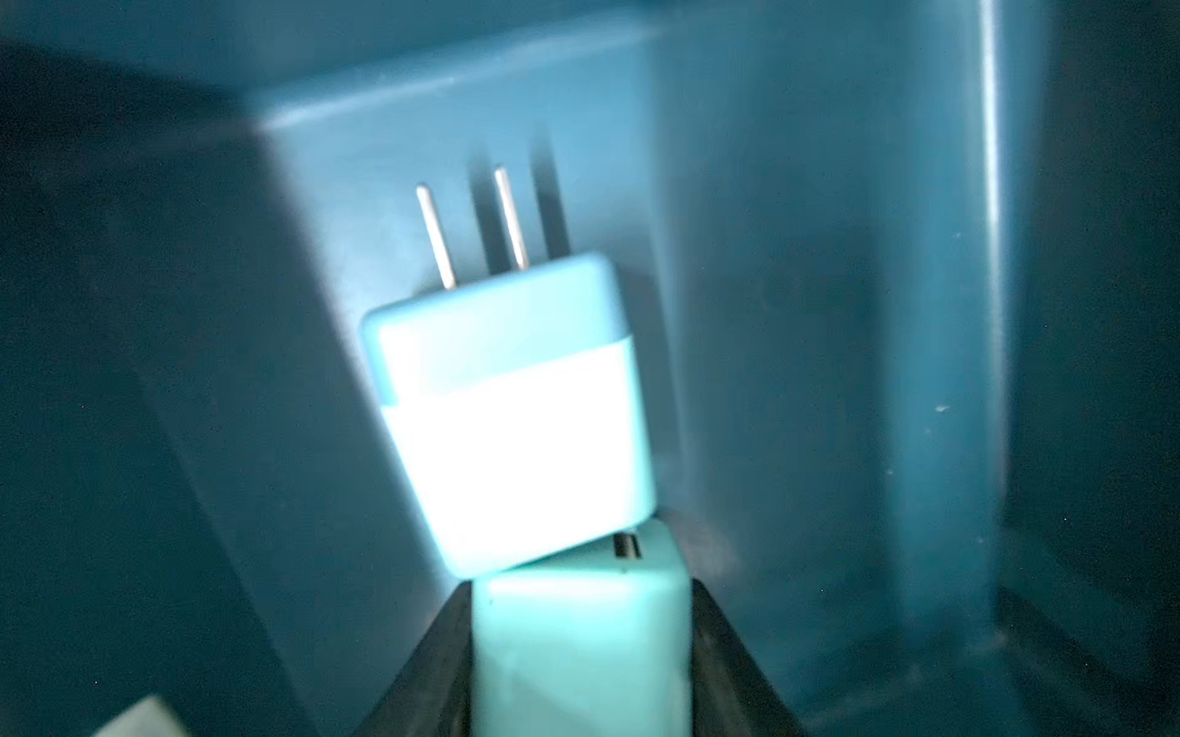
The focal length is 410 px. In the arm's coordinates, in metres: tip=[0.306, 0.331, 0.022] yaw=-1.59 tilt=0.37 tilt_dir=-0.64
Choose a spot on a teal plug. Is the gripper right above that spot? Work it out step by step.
Teal plug: at (581, 643)
Going straight down, the gripper lands at: (580, 602)
Offset right in the image ~ -0.004 m
Offset up in the image ~ 0.010 m, after correcting for the viewing angle (in raw pixels, the point is below the landing spot)
Image right, in the arm's axes = (cos(yaw), sin(yaw)) = (cos(-1.59), sin(-1.59)) = (-0.019, -1.000)
Image up, in the arm's axes = (-sin(yaw), cos(yaw)) = (1.000, -0.019)
Move = offset right * image right + offset up * image up = -0.004 * (-0.019, -1.000) + 0.010 * (1.000, -0.019) = (0.010, 0.004) m
Target = tip + move = (0.306, 0.331) + (0.010, 0.004) = (0.316, 0.335) m
Distance to move = sqrt(0.010**2 + 0.004**2) = 0.011 m
Lined up (within 0.02 m)? 0.011 < 0.02, so yes
